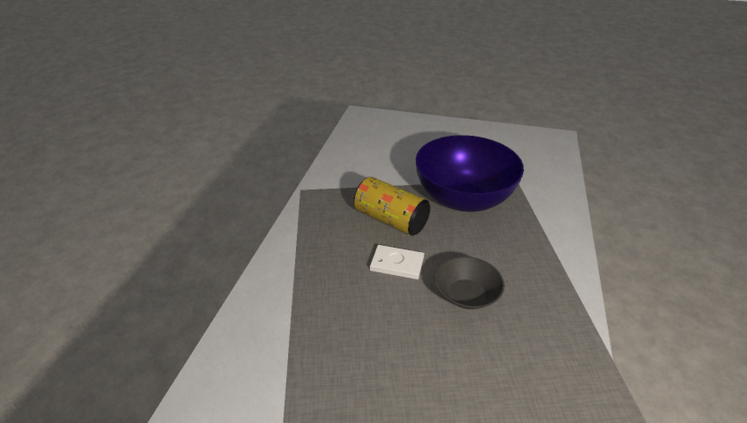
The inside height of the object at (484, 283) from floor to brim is 2.8 centimeters.
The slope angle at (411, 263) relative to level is 0°.
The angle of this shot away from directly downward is 51°.
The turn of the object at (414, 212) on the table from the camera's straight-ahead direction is 53°.
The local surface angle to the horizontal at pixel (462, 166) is 47°.
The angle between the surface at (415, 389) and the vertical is 90°.
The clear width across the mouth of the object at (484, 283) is 9.5 centimeters.
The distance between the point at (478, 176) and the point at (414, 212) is 22.2 centimeters.
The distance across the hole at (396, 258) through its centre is 2.5 centimeters.
